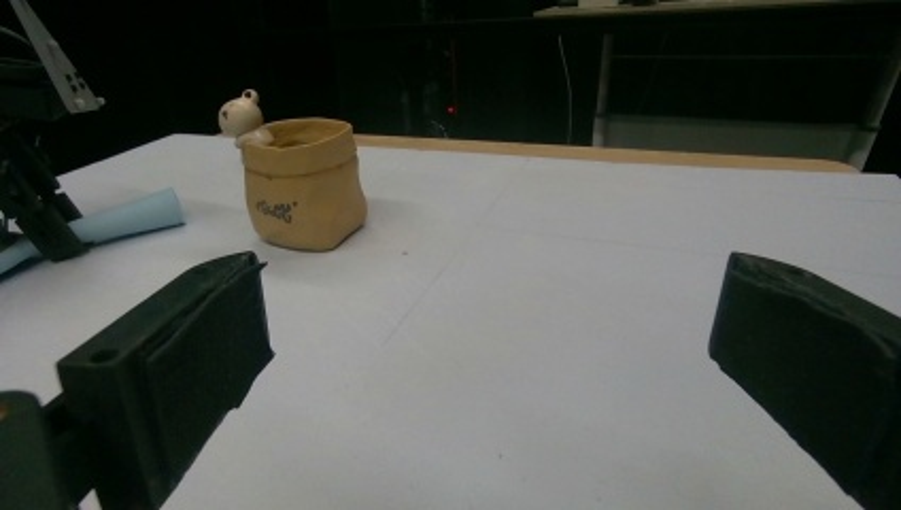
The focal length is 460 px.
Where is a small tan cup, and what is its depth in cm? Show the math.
Location: (302, 171)
Edge pixels: (247, 193), (357, 178)
Span in the image = sqrt((357 - 247)^2 + (193 - 178)^2) = 111 px
Actual span: about 7.5 cm
Distance = focal length * actual span / span in the image = 460 * 7.5 / 111 = 31.1 cm
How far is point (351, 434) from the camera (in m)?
0.191
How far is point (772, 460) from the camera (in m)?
0.166
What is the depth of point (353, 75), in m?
1.558
